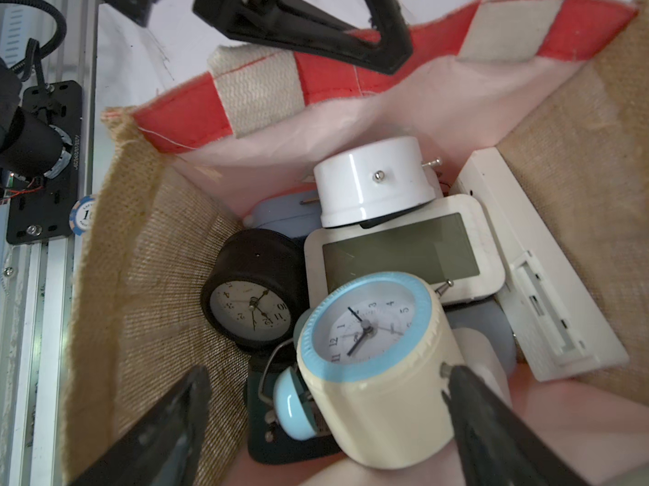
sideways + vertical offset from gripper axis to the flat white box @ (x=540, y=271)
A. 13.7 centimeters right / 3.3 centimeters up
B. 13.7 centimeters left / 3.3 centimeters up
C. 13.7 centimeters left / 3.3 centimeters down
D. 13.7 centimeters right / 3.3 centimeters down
D
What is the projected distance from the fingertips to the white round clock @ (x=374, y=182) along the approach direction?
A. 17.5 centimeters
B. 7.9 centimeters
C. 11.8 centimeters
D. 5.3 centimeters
C
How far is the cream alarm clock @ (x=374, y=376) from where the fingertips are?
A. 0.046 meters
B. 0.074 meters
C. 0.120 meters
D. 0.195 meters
A
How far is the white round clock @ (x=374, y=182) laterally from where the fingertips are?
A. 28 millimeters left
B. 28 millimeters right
B
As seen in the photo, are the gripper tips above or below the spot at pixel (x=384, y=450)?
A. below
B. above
B
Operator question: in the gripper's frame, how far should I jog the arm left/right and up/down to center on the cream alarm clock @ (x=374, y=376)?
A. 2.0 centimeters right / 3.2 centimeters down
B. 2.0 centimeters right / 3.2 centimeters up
A
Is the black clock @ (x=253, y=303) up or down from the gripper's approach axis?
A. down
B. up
A
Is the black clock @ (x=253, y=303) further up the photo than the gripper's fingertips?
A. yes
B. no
A
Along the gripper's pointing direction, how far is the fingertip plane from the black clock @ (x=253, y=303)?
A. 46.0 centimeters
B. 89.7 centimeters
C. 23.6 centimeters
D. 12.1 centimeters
D
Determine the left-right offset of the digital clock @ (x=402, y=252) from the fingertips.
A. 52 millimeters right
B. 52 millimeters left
A
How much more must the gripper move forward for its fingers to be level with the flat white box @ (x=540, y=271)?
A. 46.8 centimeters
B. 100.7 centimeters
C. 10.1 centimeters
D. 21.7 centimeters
C
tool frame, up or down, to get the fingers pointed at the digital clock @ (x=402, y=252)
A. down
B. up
A
